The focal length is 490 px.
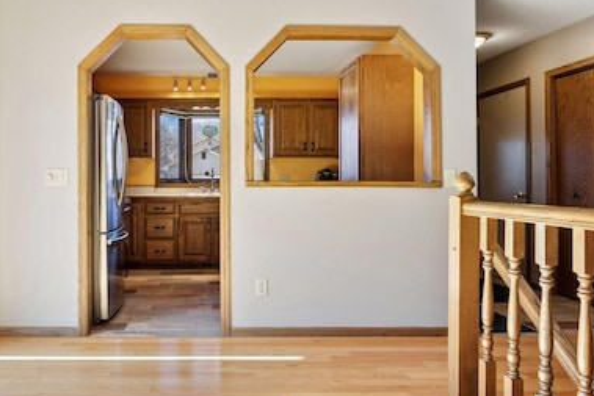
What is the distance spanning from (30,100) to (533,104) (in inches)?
173

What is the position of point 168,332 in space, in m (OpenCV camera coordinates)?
(-0.88, 0.91, 3.24)

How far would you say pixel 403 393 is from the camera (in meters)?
2.47

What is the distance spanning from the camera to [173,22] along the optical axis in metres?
3.03

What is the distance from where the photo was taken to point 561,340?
1.84 meters

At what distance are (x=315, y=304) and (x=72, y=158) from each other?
1.85m

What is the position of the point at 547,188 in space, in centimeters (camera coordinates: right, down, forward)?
(221, -10, 478)

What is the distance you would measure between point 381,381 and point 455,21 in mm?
2311

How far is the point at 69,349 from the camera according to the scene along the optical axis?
2.80 m

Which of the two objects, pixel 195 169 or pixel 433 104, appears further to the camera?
pixel 195 169

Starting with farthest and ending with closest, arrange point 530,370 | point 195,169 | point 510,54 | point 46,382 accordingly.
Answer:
point 195,169, point 510,54, point 530,370, point 46,382

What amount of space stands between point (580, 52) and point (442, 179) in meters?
2.01

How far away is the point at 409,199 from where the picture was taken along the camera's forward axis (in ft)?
11.0

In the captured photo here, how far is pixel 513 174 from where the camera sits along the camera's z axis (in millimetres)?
5210

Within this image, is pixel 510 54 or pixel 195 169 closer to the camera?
pixel 510 54

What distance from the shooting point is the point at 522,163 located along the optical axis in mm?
5068

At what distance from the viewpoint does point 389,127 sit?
457 centimetres

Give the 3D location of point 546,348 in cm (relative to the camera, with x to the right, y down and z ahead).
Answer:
(78, 48, 173)

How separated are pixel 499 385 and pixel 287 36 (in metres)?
2.32

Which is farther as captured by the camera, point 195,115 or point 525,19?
point 195,115

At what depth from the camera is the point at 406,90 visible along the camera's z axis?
4.63 meters

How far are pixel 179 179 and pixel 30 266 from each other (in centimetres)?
327

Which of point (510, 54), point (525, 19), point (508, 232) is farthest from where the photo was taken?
point (510, 54)
